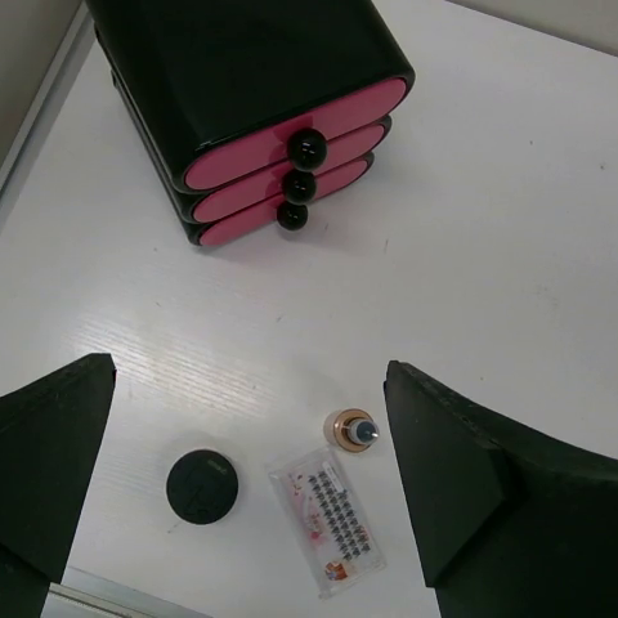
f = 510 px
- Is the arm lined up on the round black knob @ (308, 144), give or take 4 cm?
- Nope.
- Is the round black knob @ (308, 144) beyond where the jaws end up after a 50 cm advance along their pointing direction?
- Nope.
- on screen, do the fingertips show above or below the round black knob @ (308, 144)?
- Below.
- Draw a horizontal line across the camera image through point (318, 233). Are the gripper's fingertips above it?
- Nope.
